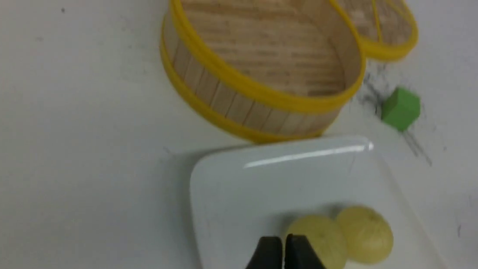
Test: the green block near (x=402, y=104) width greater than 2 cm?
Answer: yes
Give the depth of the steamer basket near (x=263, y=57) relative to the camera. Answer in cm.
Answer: 44.2 cm
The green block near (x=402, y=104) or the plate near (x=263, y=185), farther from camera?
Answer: the green block
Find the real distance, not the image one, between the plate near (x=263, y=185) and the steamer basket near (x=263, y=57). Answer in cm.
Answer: 15.7 cm
